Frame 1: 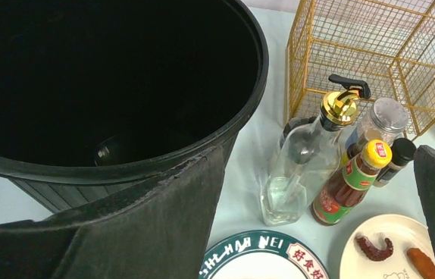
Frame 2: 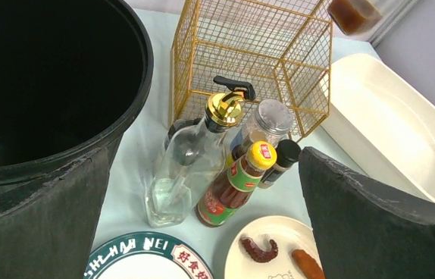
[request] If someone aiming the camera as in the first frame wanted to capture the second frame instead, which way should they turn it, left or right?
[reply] Right
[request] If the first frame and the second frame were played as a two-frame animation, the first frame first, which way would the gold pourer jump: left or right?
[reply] Left
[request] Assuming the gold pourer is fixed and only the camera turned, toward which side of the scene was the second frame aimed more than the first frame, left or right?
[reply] Right
